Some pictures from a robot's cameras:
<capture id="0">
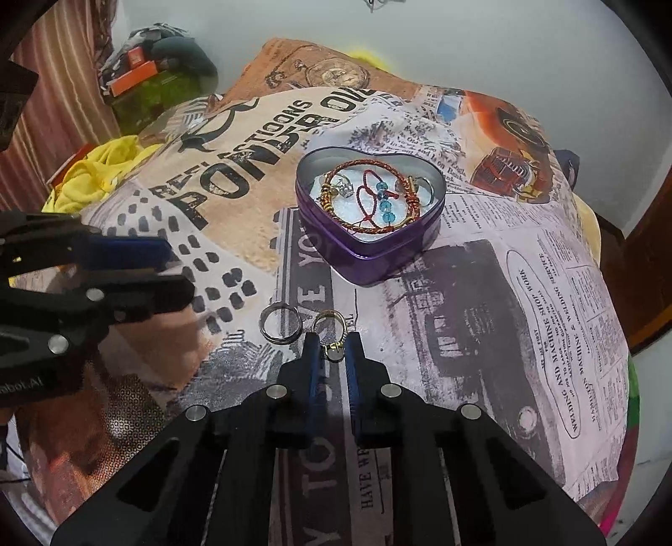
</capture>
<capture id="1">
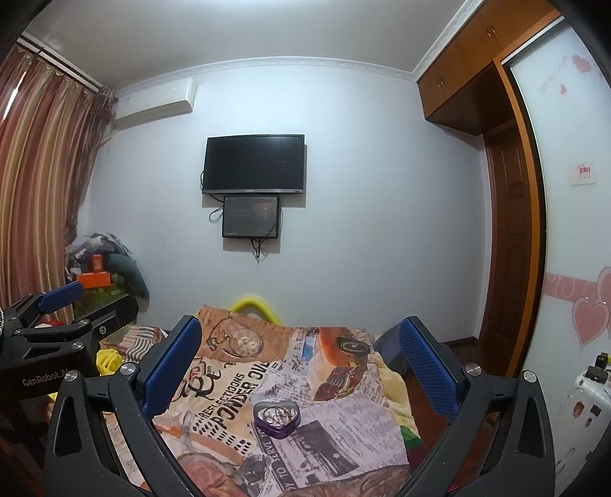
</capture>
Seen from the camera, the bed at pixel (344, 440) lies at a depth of 35.0 cm.
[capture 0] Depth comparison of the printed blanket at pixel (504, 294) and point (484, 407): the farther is the printed blanket at pixel (504, 294).
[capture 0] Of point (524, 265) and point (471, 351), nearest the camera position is point (471, 351).
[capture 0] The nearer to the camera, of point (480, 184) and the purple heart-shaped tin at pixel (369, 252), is the purple heart-shaped tin at pixel (369, 252).
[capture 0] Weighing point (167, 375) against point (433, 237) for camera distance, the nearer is point (167, 375).
